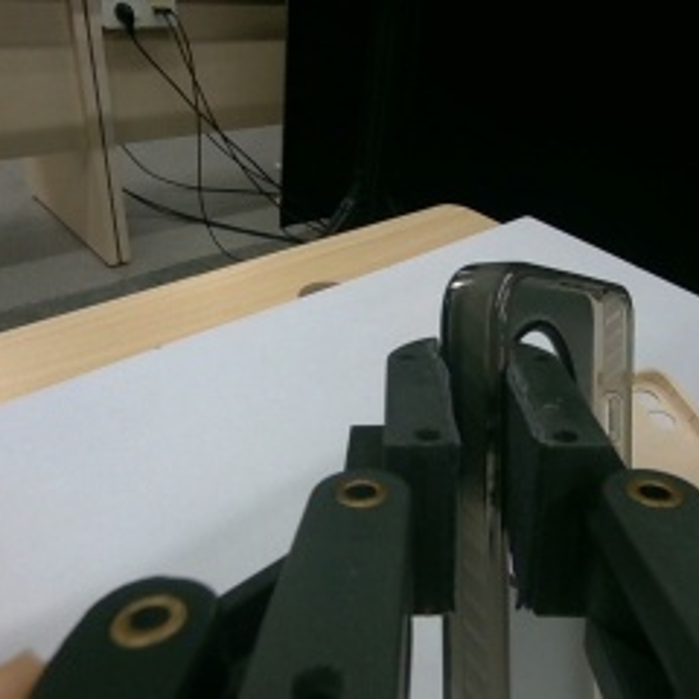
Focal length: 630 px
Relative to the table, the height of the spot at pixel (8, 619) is 0.0 inches.
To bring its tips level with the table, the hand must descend 6.8 inches.
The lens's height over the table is 9.6 inches.
